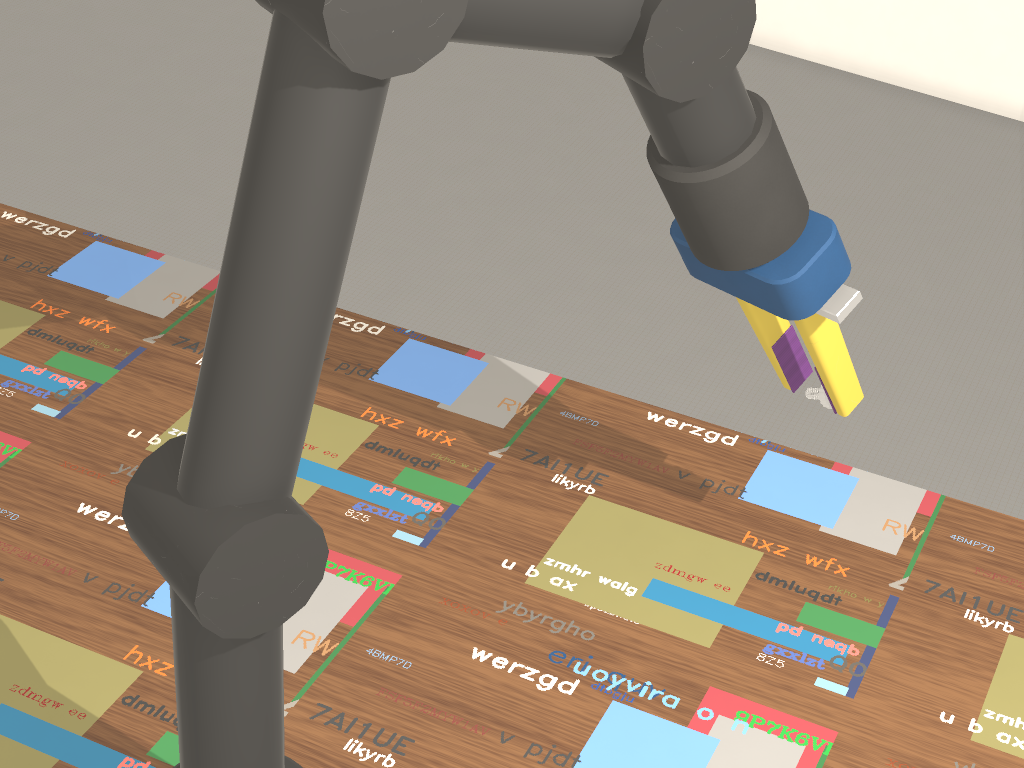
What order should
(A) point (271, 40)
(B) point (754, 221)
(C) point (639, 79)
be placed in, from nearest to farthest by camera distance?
(A) point (271, 40), (C) point (639, 79), (B) point (754, 221)

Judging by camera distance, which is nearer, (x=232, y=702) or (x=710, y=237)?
(x=232, y=702)

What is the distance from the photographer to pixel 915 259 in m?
3.08

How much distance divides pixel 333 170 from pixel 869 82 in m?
3.21

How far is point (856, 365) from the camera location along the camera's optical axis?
9.174 ft

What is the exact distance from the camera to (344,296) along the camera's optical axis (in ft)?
9.43

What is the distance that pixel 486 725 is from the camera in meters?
0.88

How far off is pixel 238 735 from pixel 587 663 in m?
0.24

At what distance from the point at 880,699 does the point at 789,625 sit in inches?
2.60

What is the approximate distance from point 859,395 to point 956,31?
2.85 metres

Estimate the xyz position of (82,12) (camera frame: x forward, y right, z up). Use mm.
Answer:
(3731, -882, 763)

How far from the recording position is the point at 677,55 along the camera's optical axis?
2.289ft

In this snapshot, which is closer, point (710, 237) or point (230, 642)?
point (230, 642)

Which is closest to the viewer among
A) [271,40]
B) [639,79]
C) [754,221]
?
[271,40]

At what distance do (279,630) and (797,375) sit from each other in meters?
0.31

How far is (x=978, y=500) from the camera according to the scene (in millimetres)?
2527

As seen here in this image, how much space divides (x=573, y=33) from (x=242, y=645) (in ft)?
0.88

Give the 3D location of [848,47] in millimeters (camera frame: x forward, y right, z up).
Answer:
(3692, 684, 684)

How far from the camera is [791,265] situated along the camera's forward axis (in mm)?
787

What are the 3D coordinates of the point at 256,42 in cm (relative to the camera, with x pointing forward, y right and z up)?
(366.0, -51.5, 68.8)

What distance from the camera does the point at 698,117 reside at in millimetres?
735

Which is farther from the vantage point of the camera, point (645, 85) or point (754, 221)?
point (754, 221)

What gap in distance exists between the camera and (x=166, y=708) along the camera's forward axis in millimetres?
879
